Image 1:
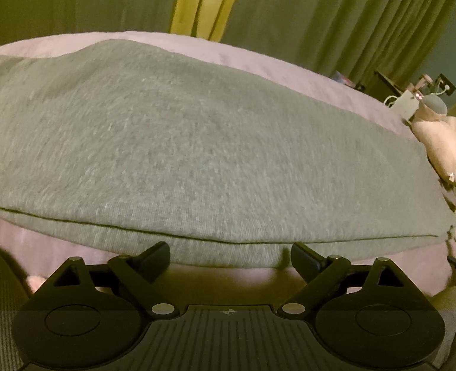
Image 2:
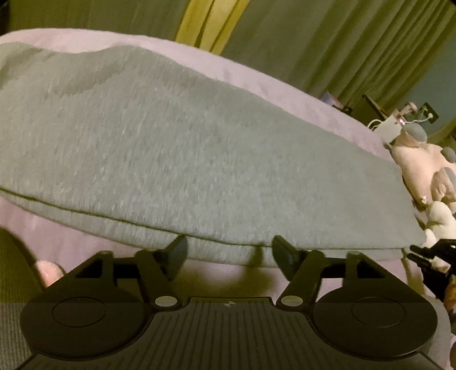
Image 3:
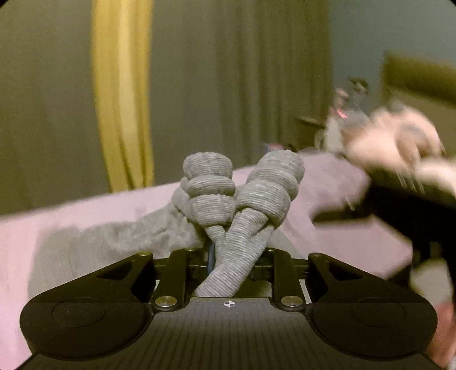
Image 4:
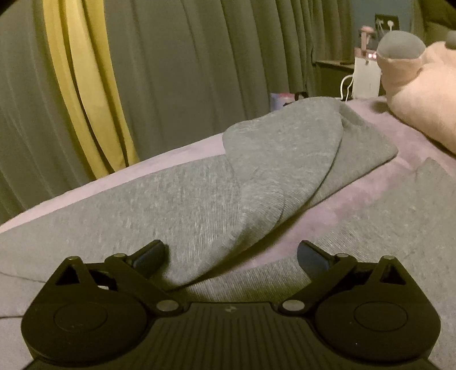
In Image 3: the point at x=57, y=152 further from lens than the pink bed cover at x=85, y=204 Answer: Yep
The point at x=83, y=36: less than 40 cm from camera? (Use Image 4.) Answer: Nope
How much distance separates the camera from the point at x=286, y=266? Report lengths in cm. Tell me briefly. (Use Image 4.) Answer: 12.4 cm.
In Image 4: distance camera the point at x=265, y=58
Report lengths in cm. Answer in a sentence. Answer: The camera is 90.3 cm from the point at x=265, y=58.
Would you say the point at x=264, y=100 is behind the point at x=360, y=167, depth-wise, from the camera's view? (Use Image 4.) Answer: Yep
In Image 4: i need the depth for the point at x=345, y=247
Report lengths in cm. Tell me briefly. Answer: Depth: 12.0 cm.
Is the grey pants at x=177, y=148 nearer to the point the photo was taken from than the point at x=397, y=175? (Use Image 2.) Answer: Yep
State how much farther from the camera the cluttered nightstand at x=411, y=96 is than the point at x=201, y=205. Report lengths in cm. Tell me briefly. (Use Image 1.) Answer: About 70.8 cm further away.
